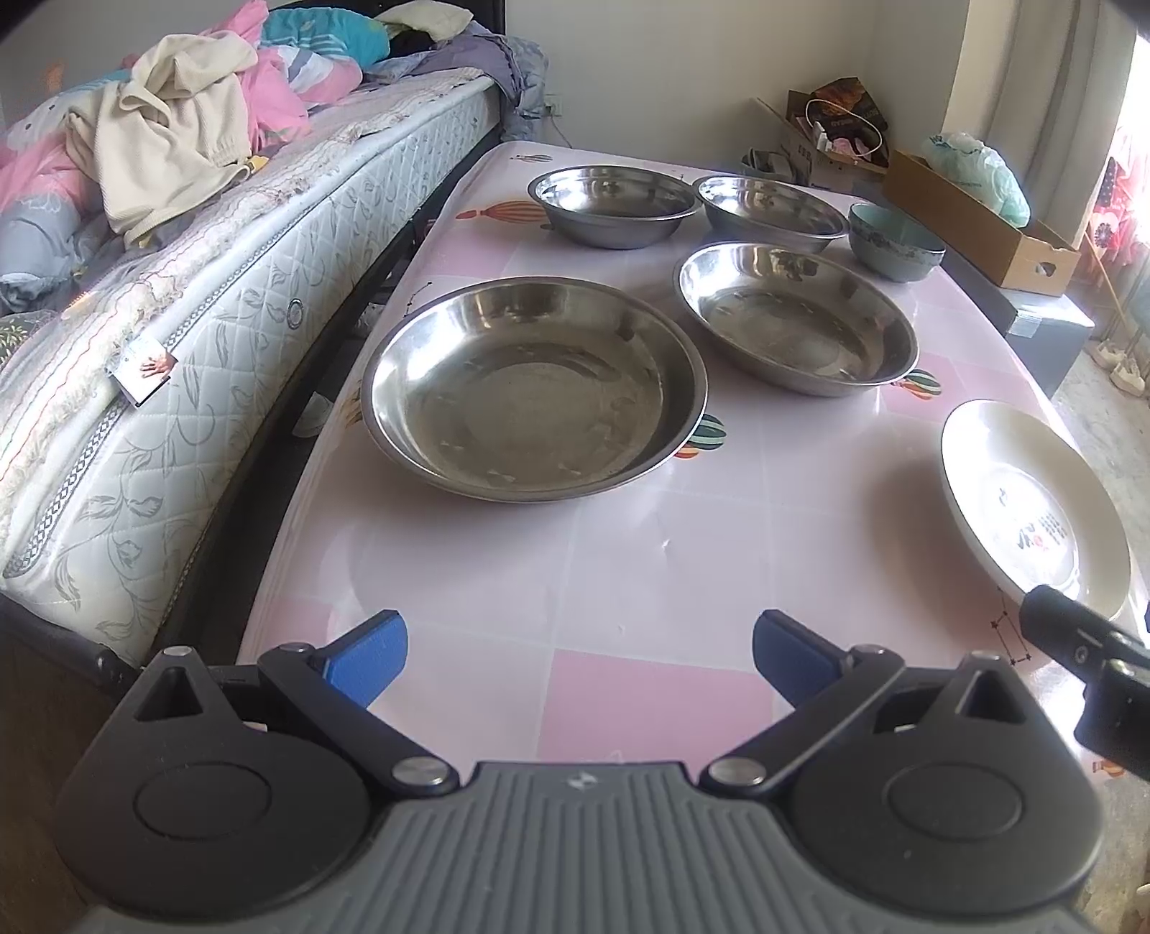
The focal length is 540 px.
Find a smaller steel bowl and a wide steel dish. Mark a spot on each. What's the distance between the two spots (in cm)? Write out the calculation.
Smaller steel bowl: pixel (632, 222), depth ≈ 43.3 cm
Wide steel dish: pixel (512, 390), depth ≈ 33.4 cm
Gap in the image plane ≈ 19.6 cm
Depth gap = 43.3 − 33.4 = 9.9 cm
Total distance = √(gap in the image plane² + depth gap²) = √(19.6² + 9.9²) = 22.0 cm
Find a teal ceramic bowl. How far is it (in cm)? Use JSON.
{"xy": [888, 241], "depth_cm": 43.3}
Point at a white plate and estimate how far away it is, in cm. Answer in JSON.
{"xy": [1032, 510], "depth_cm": 27.6}
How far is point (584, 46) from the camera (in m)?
1.419
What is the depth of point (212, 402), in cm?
49.7
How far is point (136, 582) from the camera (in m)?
0.386
